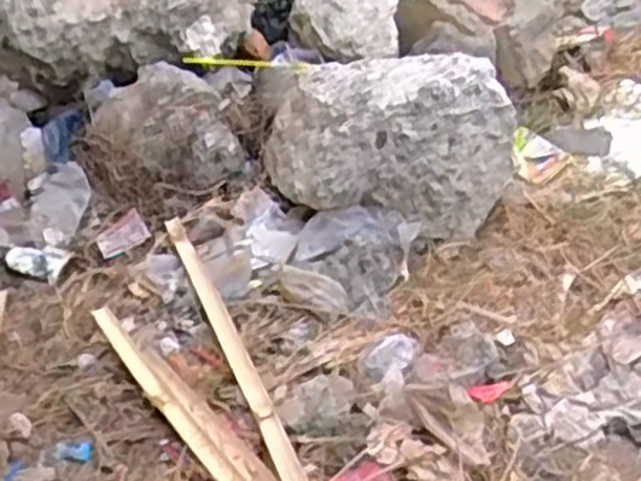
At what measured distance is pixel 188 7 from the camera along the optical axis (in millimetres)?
1309

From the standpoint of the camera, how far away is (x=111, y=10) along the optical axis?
1307 millimetres

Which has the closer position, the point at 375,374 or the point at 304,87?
the point at 375,374

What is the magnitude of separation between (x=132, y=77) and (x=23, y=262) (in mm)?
340

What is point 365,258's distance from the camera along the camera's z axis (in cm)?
109.8

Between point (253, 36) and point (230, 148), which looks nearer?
point (230, 148)

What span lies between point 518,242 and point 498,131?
0.562 feet

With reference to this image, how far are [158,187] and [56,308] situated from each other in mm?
224

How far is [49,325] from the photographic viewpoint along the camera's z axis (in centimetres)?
113.7

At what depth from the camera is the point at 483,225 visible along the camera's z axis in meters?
1.186

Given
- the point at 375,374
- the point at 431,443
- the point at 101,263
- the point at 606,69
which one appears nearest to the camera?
the point at 431,443

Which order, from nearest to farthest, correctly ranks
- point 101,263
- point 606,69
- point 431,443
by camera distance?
point 431,443 < point 101,263 < point 606,69

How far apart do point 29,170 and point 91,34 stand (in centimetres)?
23.3

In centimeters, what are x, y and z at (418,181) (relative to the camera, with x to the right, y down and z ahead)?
(13.1, -7.9, 111.5)

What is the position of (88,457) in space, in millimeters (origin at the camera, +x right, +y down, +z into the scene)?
(-261, 245, 965)

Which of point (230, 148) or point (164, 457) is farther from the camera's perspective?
point (230, 148)

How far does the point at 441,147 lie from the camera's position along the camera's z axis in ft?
3.563

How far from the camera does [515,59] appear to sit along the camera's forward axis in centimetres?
130.8

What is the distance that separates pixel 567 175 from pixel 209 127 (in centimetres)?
53.3

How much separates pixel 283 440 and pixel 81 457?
23.2 cm

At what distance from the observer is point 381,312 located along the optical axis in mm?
1081

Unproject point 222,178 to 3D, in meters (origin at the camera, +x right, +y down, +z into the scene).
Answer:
(-0.144, -0.091, 1.246)

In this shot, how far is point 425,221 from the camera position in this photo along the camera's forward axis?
114.8 centimetres
